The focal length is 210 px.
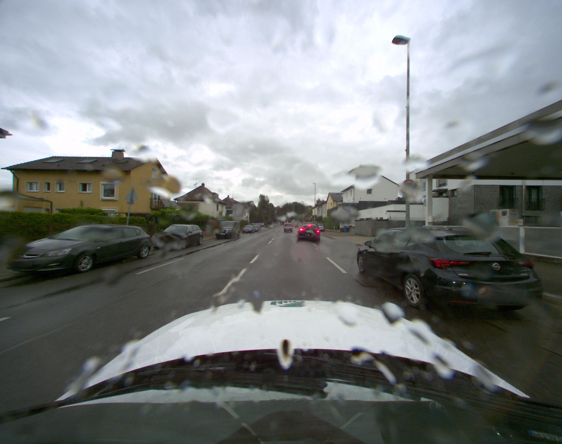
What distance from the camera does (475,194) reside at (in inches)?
748

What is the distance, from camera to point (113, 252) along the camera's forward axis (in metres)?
7.82

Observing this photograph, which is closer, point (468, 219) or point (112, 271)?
point (112, 271)

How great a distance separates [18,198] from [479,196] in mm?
46112

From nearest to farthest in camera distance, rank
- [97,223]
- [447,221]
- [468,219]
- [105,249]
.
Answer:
[105,249] < [97,223] < [468,219] < [447,221]

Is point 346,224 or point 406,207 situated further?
point 346,224

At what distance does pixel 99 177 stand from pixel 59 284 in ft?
73.5

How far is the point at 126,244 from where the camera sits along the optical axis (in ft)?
27.5

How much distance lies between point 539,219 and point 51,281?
106 feet

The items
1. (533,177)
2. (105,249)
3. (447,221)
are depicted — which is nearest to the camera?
(105,249)

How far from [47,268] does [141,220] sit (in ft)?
33.8

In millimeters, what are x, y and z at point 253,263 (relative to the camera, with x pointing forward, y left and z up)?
(8212, 1223, -1638)

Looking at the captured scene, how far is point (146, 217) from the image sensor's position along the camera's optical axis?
16.8 meters

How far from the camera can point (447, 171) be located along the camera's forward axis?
1338 cm

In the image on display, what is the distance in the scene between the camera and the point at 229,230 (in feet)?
74.0

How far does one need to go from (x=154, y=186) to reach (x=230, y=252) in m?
21.3

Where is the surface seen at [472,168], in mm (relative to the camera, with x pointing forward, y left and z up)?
(12559, -11230, 3068)

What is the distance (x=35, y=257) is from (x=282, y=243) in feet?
42.9

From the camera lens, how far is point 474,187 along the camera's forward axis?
1903cm

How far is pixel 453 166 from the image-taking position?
11.2 meters

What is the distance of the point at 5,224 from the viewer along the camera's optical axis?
26.1 ft

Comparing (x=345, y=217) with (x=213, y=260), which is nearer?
(x=213, y=260)

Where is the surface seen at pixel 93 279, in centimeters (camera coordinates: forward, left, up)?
(601, 548, -165)
